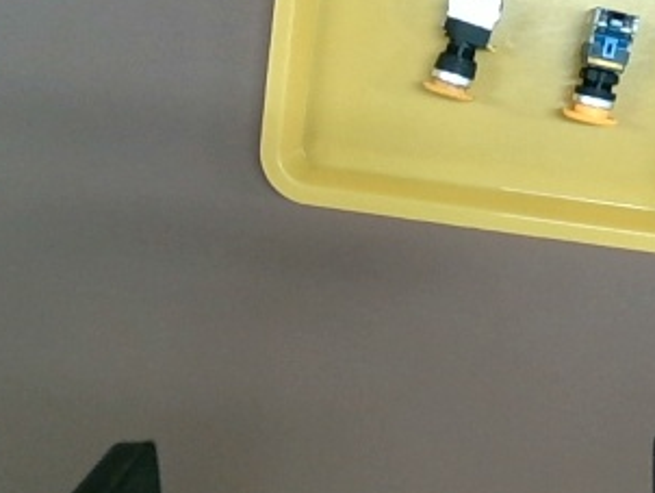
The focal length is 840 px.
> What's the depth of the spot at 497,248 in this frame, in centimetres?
The spot at 497,248 sits 61.8 cm from the camera.
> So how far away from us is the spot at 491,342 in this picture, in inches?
In camera coordinates, the spot at 491,342 has a depth of 25.1 in.
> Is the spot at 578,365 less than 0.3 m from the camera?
No
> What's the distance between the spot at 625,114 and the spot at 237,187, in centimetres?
From the spot at 625,114 to the spot at 237,187 it is 29.2 cm.
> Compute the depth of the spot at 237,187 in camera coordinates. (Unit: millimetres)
From where the picture was taken, the spot at 237,187 is about 644 mm away.
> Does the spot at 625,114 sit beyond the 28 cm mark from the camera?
Yes
